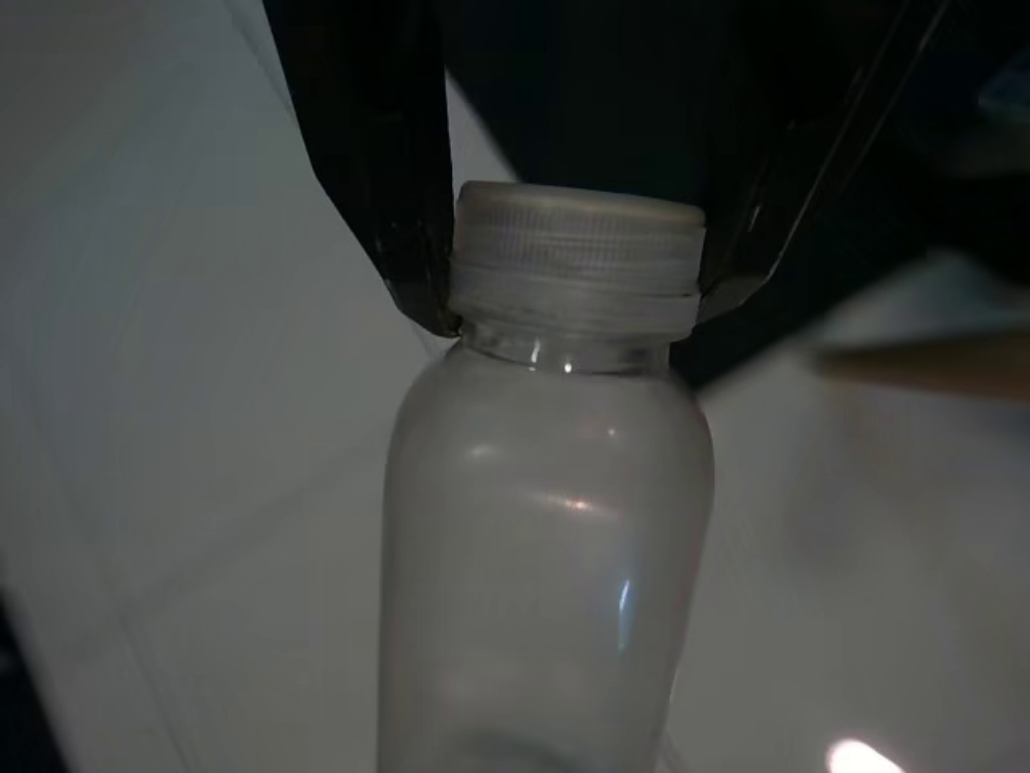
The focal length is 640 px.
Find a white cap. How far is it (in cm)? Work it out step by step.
Location: (549, 258)
Edges: (455, 249), (697, 273)
Apparent size = √((697 − 455)² + (273 − 249)²) = 243 px
Real size ≈ 3.2 cm
Distance from the camera = focal length × real size ÷ apparent size = 640 × 3.2 ÷ 243 = 8.4 cm
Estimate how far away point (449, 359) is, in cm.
9.2
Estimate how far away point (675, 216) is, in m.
0.078
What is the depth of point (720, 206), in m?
0.080
